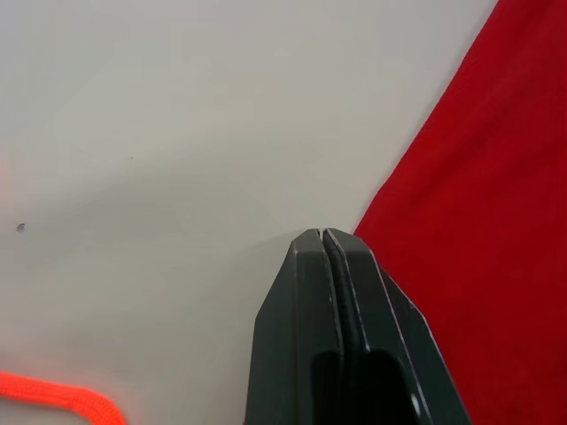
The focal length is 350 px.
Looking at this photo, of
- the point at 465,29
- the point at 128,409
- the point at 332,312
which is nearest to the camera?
the point at 332,312

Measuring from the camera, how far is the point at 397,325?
6.0 centimetres

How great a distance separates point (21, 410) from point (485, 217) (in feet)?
0.430

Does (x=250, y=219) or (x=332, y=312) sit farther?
(x=250, y=219)

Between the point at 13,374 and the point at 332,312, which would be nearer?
the point at 332,312

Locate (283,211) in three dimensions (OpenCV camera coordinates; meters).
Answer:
(0.000, 0.000, 0.107)

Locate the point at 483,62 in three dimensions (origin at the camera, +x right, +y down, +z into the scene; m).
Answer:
(0.070, -0.053, 0.122)

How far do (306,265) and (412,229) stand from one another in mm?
44

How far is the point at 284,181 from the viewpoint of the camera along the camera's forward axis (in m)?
0.109

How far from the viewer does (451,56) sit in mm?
122

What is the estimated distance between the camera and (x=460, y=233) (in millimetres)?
97

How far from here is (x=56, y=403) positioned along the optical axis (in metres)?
0.085

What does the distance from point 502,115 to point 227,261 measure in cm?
9.6

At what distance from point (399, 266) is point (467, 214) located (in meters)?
0.025

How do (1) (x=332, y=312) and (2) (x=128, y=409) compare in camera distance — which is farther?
(2) (x=128, y=409)

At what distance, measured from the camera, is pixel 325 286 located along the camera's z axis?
0.217 ft

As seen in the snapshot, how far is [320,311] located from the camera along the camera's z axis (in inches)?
2.42

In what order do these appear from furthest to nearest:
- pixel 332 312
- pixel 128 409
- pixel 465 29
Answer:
pixel 465 29
pixel 128 409
pixel 332 312

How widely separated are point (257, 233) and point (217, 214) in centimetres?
1.4

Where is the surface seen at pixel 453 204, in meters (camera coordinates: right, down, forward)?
(0.049, -0.002, 0.100)

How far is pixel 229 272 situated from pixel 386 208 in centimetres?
5.0

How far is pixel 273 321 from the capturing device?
0.063 m

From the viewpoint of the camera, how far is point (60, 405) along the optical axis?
85 mm
